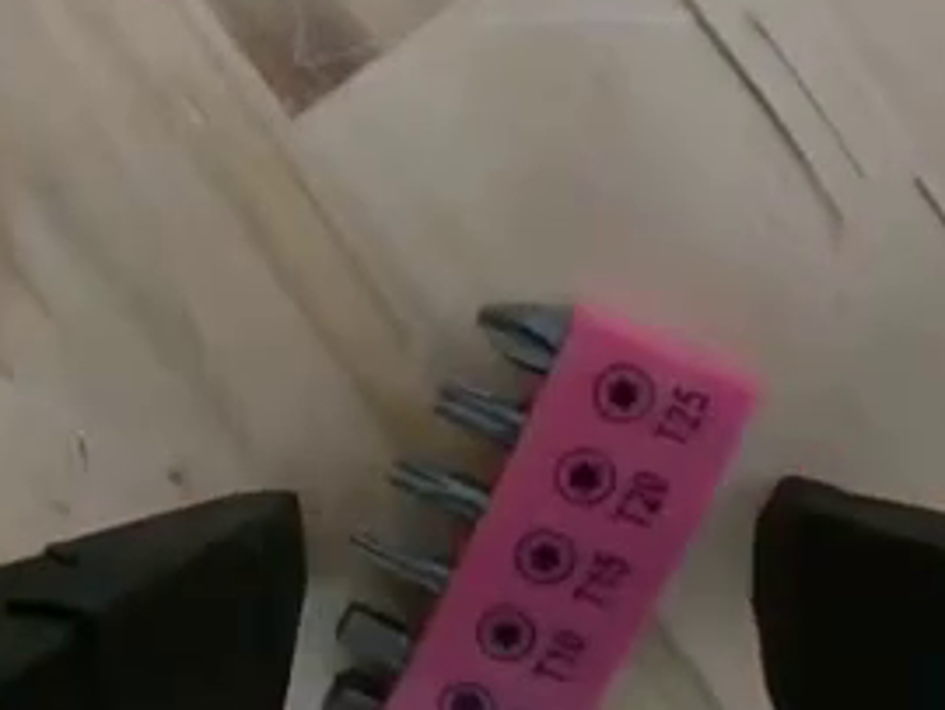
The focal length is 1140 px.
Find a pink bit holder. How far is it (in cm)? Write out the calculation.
Pixel: (554, 582)
Endpoints: (465, 535), (644, 623)
Apparent size = √((644 - 465)² + (623 - 535)²) = 199 px
Real size ≈ 1.6 cm
Distance from the camera = focal length · real size / apparent size = 1140 · 1.6 / 199 = 9.2 cm
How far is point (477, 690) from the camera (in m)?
0.090
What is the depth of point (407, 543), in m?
0.092
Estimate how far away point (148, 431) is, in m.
0.090
